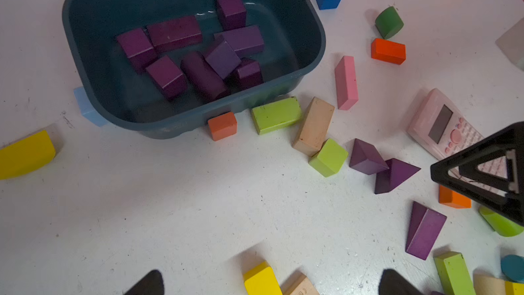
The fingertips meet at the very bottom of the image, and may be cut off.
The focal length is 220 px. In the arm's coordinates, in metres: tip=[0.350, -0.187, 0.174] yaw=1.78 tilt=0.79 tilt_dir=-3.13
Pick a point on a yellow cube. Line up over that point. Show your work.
Yellow cube: pixel (260, 280)
Where the gripper would land: (243, 251)
Gap right in the image ~ 0.015 m
Gap up in the image ~ -0.023 m
Image right, in the arm's axes = (cos(yaw), sin(yaw)) = (cos(1.78), sin(1.78)) = (-0.208, 0.978)
Image up, in the arm's axes = (-sin(yaw), cos(yaw)) = (-0.978, -0.208)
Move = gap right * image right + gap up * image up = 0.015 * (-0.208, 0.978) + (-0.023) * (-0.978, -0.208) = (0.019, 0.019) m
Target = tip + move = (0.350, -0.187) + (0.019, 0.019) = (0.369, -0.168) m
Length of the move = sqrt(0.019**2 + 0.019**2) = 0.027 m
Lined up before the move (within 0.02 m)? 0.027 >= 0.02, so no
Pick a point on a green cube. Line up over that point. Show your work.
Green cube: pixel (328, 159)
Where the gripper would land: (243, 251)
Gap right in the image ~ 0.092 m
Gap up in the image ~ 0.092 m
Image right, in the arm's axes = (cos(yaw), sin(yaw)) = (cos(1.78), sin(1.78)) = (-0.208, 0.978)
Image up, in the arm's axes = (-sin(yaw), cos(yaw)) = (-0.978, -0.208)
Move = gap right * image right + gap up * image up = 0.092 * (-0.208, 0.978) + 0.092 * (-0.978, -0.208) = (-0.109, 0.071) m
Target = tip + move = (0.350, -0.187) + (-0.109, 0.071) = (0.241, -0.116) m
Length of the move = sqrt((-0.109)**2 + 0.071**2) = 0.130 m
Lined up before the move (within 0.02 m)? 0.130 >= 0.02, so no
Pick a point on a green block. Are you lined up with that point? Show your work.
Green block: pixel (457, 283)
Where the gripper would land: (243, 251)
Gap right in the image ~ 0.252 m
Gap up in the image ~ -0.037 m
Image right, in the arm's axes = (cos(yaw), sin(yaw)) = (cos(1.78), sin(1.78)) = (-0.208, 0.978)
Image up, in the arm's axes = (-sin(yaw), cos(yaw)) = (-0.978, -0.208)
Move = gap right * image right + gap up * image up = 0.252 * (-0.208, 0.978) + (-0.037) * (-0.978, -0.208) = (-0.016, 0.254) m
Target = tip + move = (0.350, -0.187) + (-0.016, 0.254) = (0.334, 0.067) m
Length of the move = sqrt((-0.016)**2 + 0.254**2) = 0.255 m
Lined up (within 0.02 m)? 0.255 >= 0.02, so no
